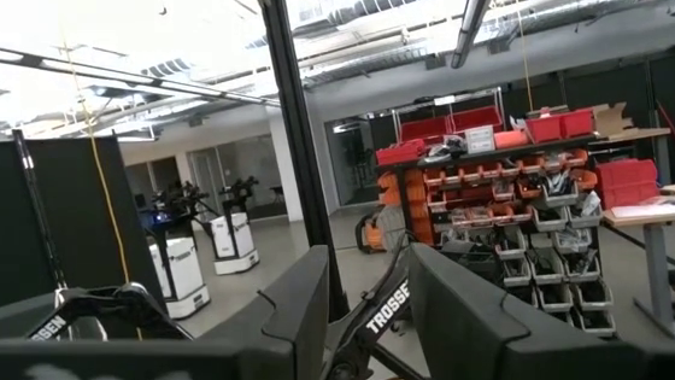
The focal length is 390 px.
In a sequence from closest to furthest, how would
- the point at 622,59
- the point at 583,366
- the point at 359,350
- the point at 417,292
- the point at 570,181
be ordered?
the point at 583,366 → the point at 417,292 → the point at 359,350 → the point at 570,181 → the point at 622,59

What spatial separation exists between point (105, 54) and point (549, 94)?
4952mm

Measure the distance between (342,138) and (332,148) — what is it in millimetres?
224

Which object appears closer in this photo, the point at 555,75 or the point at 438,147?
the point at 438,147

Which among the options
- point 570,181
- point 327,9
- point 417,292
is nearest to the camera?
point 417,292

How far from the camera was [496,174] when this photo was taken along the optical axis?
2.15m

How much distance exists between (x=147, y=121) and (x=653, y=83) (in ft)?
19.99

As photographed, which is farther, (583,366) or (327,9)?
(327,9)

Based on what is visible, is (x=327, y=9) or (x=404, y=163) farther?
(x=327, y=9)

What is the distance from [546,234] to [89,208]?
2458 millimetres

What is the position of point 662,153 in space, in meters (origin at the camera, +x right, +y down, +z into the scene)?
(3.178, -0.353, 3.849)

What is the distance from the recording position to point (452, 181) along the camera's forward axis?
7.318 feet

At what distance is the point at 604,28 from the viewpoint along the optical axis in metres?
4.55

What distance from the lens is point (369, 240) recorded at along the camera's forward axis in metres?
4.93

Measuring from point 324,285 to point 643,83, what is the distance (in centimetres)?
558.7

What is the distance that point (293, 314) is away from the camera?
0.214 feet

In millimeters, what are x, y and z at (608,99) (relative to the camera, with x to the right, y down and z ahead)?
(3072, -1026, 4465)

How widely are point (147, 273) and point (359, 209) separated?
365.8cm

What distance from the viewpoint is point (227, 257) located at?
16.695 feet

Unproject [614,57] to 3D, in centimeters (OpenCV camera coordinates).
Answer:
(317.1, -152.0, 451.4)

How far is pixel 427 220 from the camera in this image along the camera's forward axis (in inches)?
102.27

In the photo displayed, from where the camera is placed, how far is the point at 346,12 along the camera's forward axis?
3777 mm

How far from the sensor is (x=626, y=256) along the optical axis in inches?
131.29
